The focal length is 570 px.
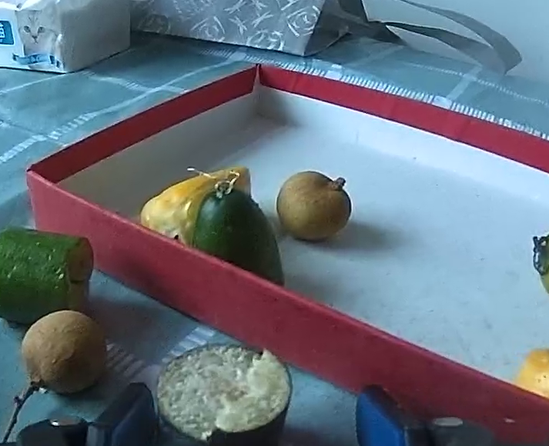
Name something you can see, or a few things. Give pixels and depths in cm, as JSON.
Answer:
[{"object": "longan", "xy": [64, 351], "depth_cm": 15.9}, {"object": "upright dark sugarcane stub", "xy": [224, 421], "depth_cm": 12.9}]

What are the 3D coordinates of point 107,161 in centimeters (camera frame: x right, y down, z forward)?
(-7.8, -2.9, 26.2)

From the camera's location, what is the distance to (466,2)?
669 millimetres

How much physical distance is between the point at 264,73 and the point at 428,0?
43.6 cm

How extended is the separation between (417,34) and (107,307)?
17.66 inches

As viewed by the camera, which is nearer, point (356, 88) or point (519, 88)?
point (356, 88)

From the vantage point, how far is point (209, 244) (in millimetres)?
195

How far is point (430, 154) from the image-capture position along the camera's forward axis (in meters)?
0.320

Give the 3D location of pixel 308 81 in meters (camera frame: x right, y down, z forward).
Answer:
(0.021, -0.088, 0.349)

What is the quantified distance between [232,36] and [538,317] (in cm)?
36.0

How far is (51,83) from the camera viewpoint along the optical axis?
40.9 centimetres

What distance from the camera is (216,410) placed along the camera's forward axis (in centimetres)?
13.5

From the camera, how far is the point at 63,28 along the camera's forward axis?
0.413 metres

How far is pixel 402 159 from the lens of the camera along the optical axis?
0.322 metres

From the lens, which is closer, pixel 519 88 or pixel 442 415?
pixel 442 415

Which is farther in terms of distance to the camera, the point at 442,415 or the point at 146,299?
the point at 146,299

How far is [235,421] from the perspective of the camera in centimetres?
12.9

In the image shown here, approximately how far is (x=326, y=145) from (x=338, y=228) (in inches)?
4.18
